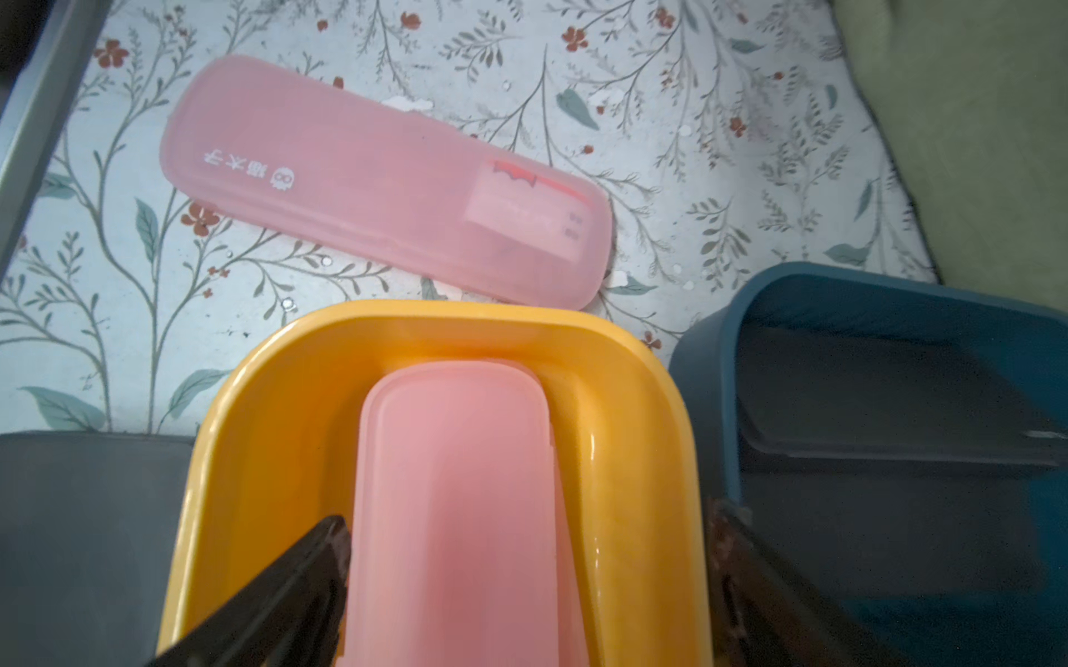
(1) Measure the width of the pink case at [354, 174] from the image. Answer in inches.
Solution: 3
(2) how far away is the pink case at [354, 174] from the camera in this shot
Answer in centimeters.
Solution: 19
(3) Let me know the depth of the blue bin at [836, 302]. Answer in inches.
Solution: 8
